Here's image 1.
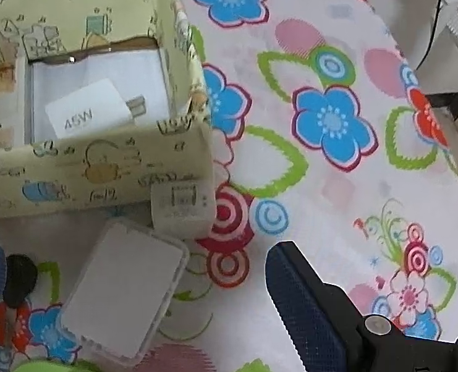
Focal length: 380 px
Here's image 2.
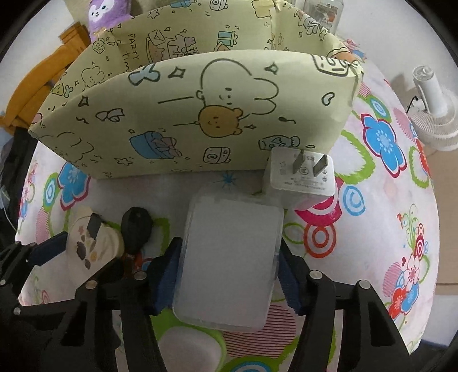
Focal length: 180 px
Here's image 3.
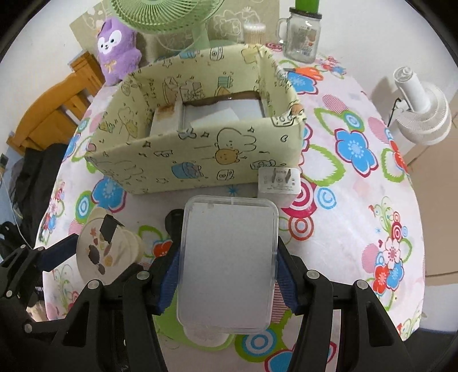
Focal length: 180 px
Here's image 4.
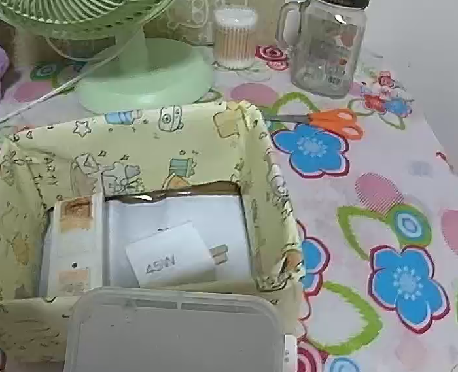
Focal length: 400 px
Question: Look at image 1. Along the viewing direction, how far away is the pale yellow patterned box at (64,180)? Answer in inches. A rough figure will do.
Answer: 8

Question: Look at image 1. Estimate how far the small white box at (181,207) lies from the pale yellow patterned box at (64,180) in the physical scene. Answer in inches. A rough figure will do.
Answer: 3

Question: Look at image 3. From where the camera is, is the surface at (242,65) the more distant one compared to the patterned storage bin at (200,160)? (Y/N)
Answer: Y

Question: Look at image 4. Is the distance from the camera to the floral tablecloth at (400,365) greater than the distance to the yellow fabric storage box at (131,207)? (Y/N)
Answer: N

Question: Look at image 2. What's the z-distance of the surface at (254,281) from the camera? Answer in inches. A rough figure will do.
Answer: 4

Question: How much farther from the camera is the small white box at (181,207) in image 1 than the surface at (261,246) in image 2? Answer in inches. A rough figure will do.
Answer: 5

